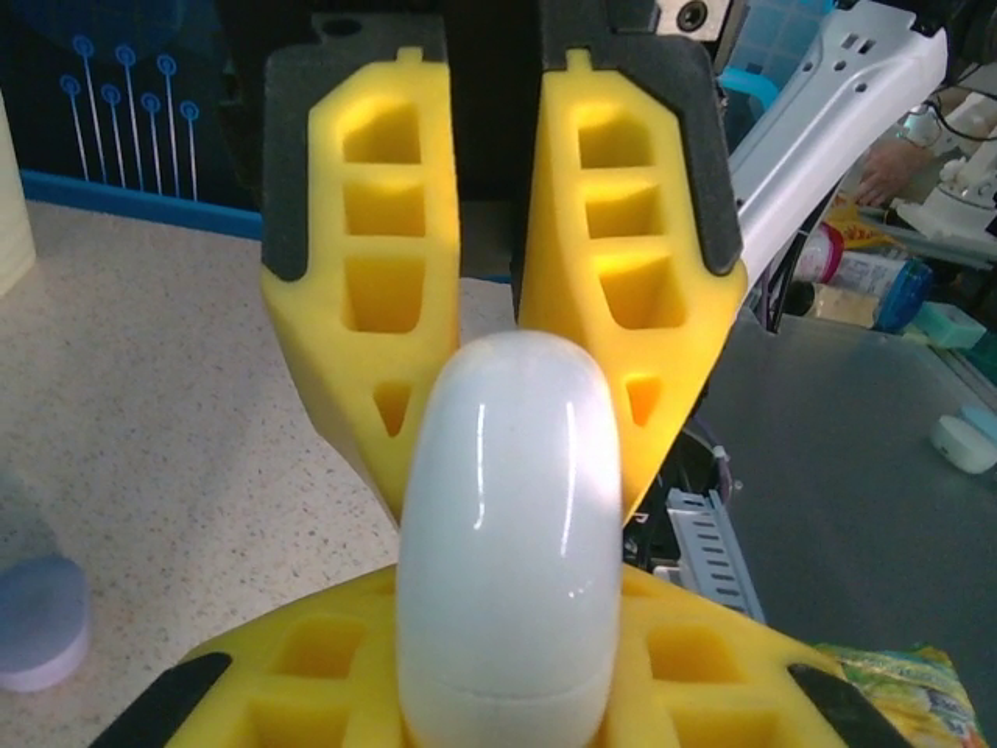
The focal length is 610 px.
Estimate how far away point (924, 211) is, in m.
1.088
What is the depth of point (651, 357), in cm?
7.7
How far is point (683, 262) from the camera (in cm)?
8.0
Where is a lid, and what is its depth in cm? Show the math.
Location: (42, 592)
Edge pixels: (44, 557), (44, 688)
Size in the image = 688 − 557 = 131 px
Physical size ≈ 5.9 cm
Depth = focal length × physical size / size in the image = 610 × 5.9 / 131 = 27.5 cm
